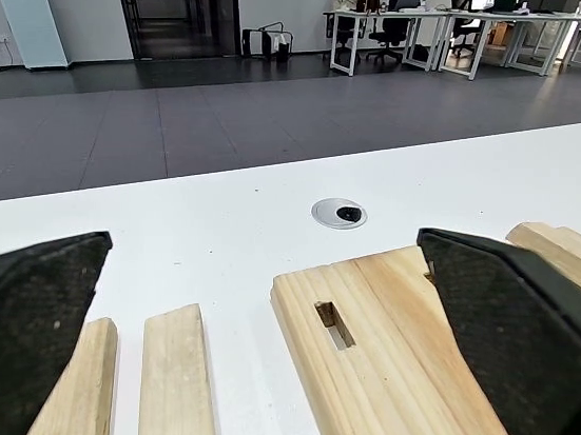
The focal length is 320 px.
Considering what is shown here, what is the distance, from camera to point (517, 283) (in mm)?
60

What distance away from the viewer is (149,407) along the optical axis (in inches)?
6.61

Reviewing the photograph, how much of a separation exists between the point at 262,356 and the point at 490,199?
36.5cm

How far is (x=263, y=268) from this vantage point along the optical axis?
29.8cm

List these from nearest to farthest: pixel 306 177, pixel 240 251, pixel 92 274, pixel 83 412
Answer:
pixel 92 274 < pixel 83 412 < pixel 240 251 < pixel 306 177

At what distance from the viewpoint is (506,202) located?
41.4 cm

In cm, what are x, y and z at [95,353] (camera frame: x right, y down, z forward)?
(-12.2, 8.6, 19.6)

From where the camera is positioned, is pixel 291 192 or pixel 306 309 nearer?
pixel 306 309

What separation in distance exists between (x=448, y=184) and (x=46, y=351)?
0.48 metres

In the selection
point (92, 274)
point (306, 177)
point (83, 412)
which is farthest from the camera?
point (306, 177)

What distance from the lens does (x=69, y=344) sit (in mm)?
75

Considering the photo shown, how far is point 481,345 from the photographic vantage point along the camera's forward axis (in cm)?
7.0

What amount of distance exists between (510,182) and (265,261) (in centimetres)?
38.4

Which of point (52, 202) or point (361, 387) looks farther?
point (52, 202)

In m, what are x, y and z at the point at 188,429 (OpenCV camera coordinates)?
(-0.053, 0.110, 0.160)

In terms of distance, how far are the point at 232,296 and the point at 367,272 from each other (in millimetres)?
114

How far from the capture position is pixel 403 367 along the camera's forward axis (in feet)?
0.61

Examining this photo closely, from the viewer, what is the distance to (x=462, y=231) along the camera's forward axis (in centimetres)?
35.6

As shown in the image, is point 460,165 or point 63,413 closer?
point 63,413

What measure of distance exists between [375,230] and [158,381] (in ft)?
0.85

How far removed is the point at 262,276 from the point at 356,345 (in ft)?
0.38

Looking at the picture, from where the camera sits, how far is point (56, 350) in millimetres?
71

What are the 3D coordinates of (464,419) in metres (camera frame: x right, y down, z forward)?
(0.090, 0.105, 0.161)
